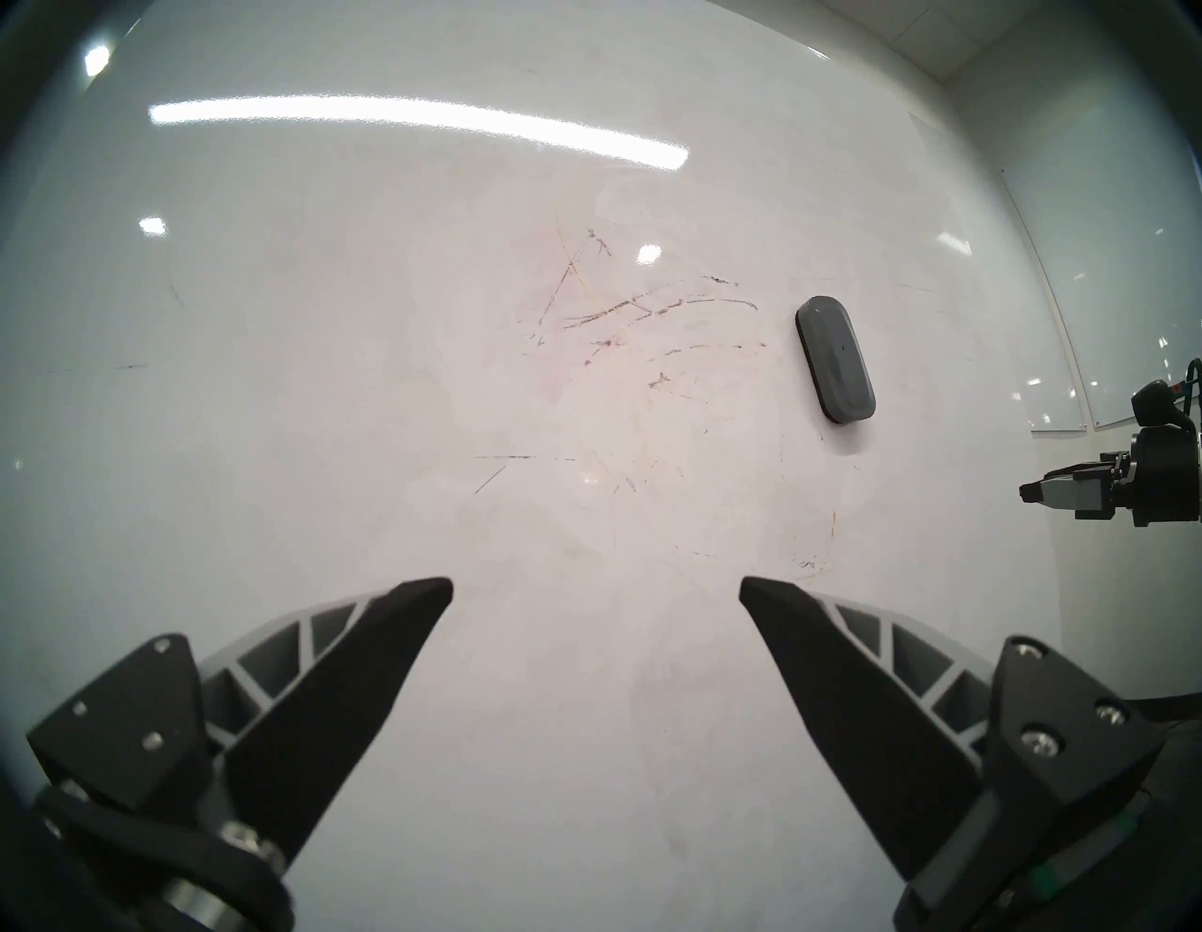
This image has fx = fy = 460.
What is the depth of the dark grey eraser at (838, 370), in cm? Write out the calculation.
Actual span ≈ 12.5 cm
Opposite edges: (815, 296), (854, 421)
Span in the image = √((854 - 815)² + (421 - 296)²) = 131 px
Distance = focal length × actual span / span in the image = 460 × 12.5 / 131 = 43.9 cm
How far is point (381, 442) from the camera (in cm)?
27.5
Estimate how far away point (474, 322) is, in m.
0.314
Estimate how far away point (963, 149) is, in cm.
149.3
